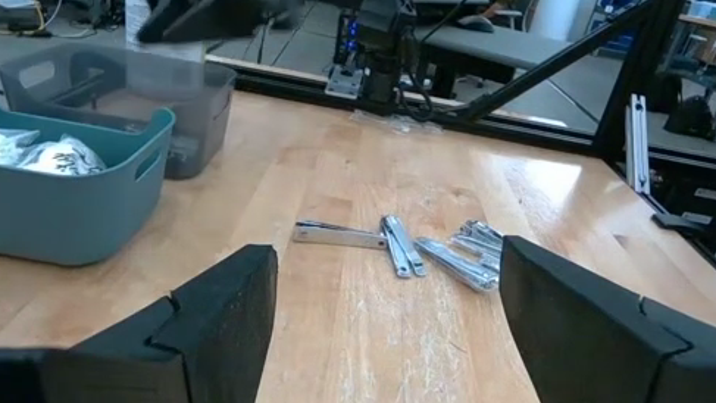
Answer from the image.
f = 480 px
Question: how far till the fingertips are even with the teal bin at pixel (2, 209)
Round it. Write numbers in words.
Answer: Seven inches

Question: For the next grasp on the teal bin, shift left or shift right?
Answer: Left

